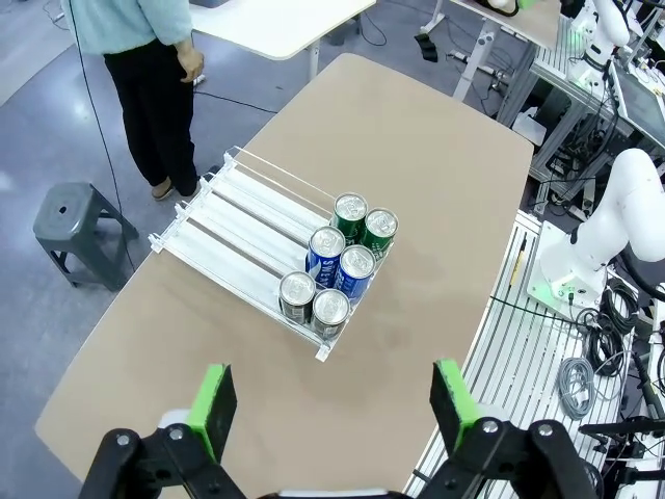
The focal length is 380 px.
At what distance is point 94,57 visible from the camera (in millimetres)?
2149

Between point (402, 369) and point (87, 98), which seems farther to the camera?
point (87, 98)

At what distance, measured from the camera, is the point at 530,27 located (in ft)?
4.124

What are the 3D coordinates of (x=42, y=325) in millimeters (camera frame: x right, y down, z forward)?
(-1367, 345, 1352)

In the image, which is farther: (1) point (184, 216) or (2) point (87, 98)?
(2) point (87, 98)

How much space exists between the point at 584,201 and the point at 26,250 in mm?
3228

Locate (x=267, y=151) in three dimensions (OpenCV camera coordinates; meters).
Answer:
(-0.141, -0.215, 0.771)

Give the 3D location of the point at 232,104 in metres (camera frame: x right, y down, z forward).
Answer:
(-0.606, -0.882, 2.065)

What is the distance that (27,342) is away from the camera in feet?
4.275

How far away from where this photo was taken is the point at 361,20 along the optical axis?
2.655 metres

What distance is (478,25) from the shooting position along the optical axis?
2892mm

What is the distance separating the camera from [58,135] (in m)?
1.844

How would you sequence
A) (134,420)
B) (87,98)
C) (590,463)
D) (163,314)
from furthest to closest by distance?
(87,98) → (590,463) → (163,314) → (134,420)

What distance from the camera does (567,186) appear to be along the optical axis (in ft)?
6.122

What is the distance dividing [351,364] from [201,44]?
102.77 inches

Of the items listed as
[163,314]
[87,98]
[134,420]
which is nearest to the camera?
[134,420]

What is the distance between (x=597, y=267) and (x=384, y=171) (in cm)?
55.6

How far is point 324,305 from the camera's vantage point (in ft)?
1.681

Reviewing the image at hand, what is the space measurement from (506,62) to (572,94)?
1604 millimetres

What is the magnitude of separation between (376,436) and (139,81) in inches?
45.41

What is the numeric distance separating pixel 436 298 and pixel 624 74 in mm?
1950

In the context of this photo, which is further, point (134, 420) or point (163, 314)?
point (163, 314)

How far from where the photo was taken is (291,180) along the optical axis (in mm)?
743
